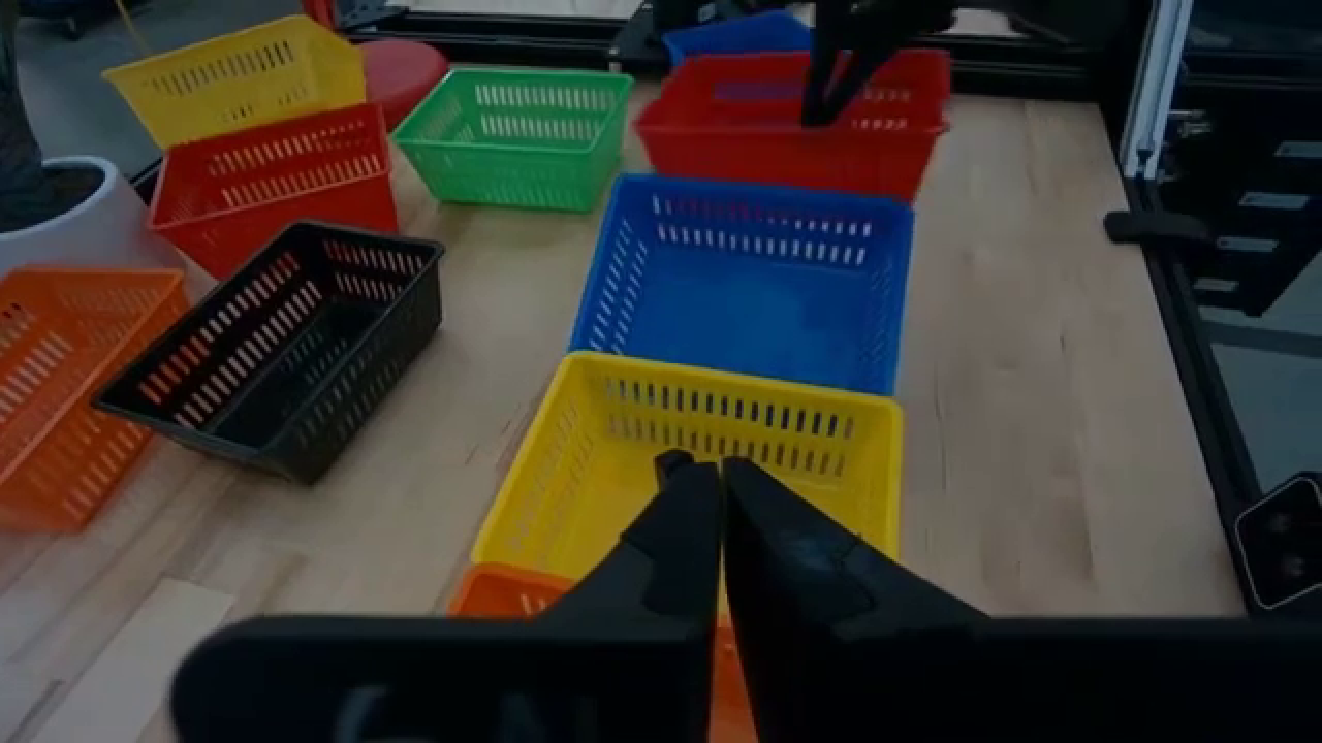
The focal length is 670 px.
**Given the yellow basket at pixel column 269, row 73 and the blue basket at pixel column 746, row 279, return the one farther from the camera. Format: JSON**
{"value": "yellow basket"}

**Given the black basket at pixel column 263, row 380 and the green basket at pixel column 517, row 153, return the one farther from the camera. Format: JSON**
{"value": "green basket"}

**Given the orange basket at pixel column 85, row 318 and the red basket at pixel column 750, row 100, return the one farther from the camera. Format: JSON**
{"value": "red basket"}

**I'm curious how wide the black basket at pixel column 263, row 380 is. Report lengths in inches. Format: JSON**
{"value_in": 6.1}

